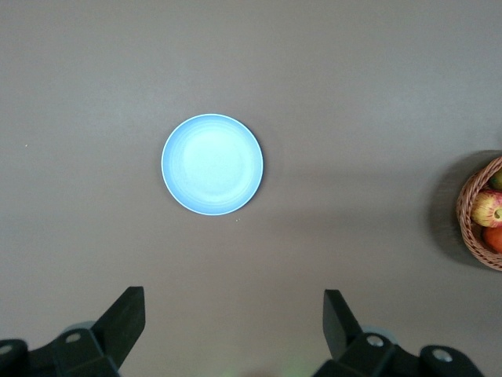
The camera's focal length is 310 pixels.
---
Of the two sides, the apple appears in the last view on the right.
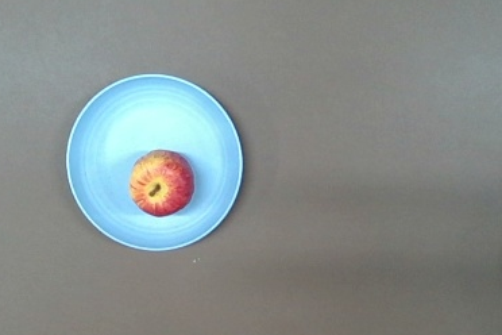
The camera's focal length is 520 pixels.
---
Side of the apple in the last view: left.
